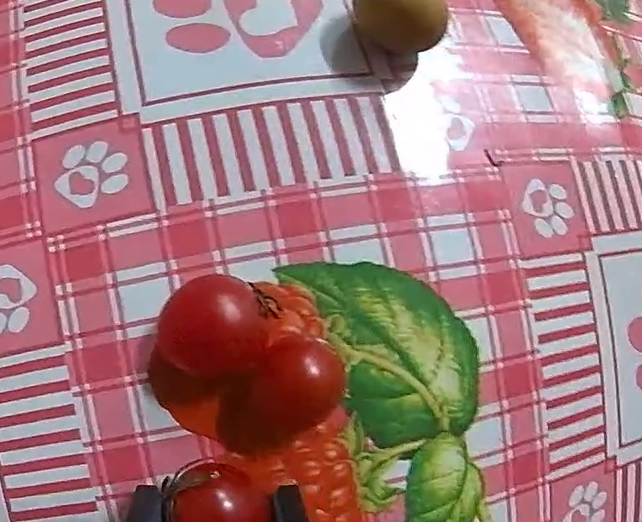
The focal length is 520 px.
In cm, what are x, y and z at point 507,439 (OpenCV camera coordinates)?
(5.5, 4.7, 13.5)

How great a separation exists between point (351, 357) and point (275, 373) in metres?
0.026

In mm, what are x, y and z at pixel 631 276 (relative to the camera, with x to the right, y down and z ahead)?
(105, -1, 153)

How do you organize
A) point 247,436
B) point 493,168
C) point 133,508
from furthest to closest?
1. point 493,168
2. point 247,436
3. point 133,508

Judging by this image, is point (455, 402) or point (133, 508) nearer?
point (133, 508)

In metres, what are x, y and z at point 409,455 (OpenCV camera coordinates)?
(0.025, 0.049, 0.128)

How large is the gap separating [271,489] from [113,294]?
63 millimetres

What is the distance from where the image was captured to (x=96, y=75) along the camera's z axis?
0.422 feet

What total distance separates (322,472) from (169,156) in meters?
0.090

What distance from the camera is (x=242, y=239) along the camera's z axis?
5.07 inches

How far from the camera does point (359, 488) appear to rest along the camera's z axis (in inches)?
4.87

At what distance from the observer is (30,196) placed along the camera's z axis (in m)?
0.120

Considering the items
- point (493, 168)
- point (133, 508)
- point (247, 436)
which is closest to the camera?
point (133, 508)

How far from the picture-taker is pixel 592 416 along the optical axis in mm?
142

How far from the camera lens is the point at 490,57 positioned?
156 millimetres

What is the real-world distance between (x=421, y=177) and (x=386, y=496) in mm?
86

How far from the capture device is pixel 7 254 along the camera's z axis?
0.116 meters

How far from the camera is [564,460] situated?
5.43 inches

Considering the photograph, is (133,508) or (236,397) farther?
(236,397)

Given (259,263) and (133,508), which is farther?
(259,263)

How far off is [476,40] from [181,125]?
9.9cm

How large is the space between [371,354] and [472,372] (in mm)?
30

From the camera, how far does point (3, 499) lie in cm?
10.4
